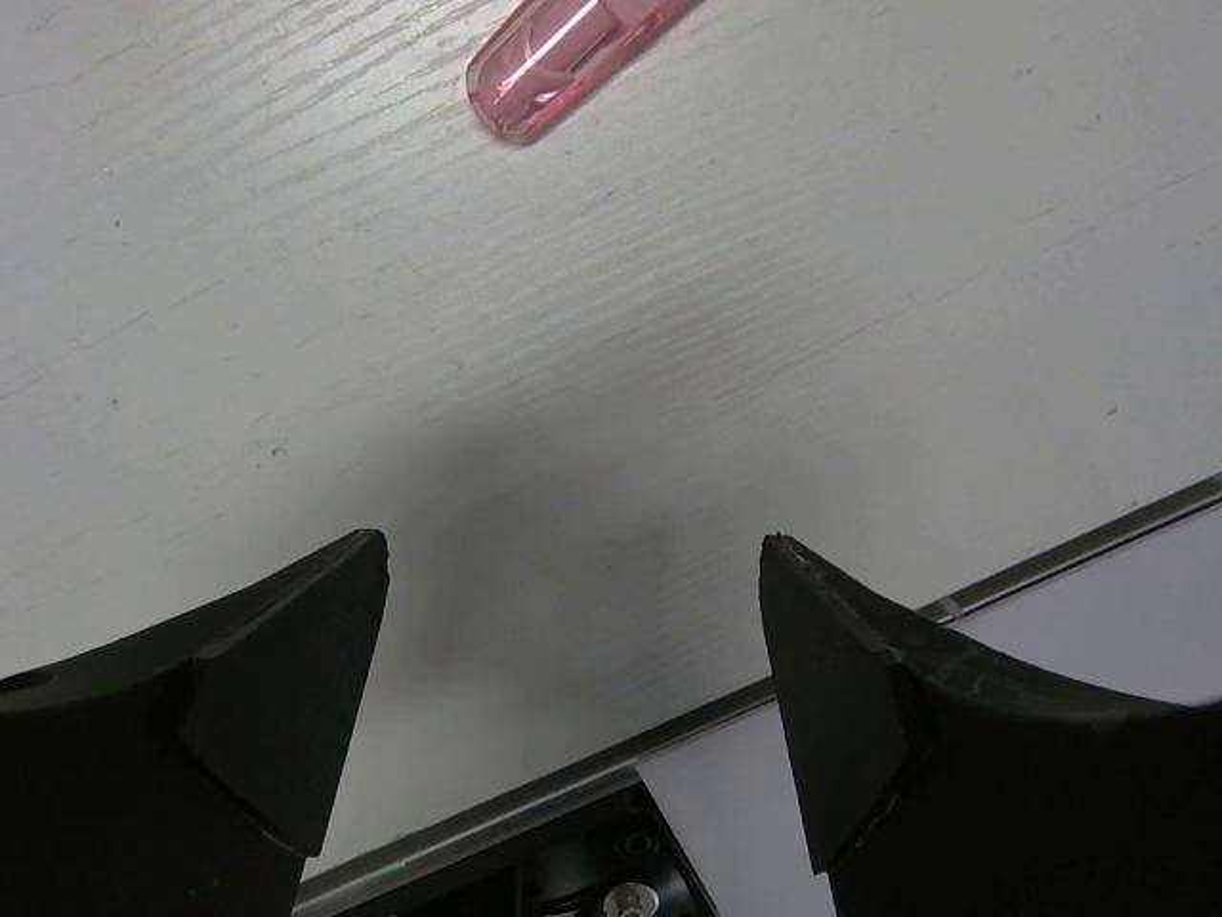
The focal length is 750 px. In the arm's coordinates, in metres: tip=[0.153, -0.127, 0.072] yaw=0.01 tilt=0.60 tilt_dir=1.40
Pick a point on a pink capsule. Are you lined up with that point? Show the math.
Pink capsule: pixel (575, 58)
Going straight down, the gripper lands at: (552, 458)
Gap right in the picture ≈ 0.007 m
Gap up in the picture ≈ 0.099 m
Picture right, in the arm's axes = (cos(yaw), sin(yaw)) = (cos(0.01), sin(0.01)) = (1.000, 0.010)
Picture up, in the arm's axes = (-sin(yaw), cos(yaw)) = (-0.010, 1.000)
Move = gap right * picture right + gap up * picture up = 0.007 * (1.000, 0.010) + 0.099 * (-0.010, 1.000) = (0.006, 0.099) m
Goal = tip + move = (0.153, -0.127) + (0.006, 0.099) = (0.159, -0.028) m
Length of the move = sqrt(0.006^2 + 0.099^2) = 0.099 m
Lined up (within 0.02 m)? 0.099 >= 0.02, so no
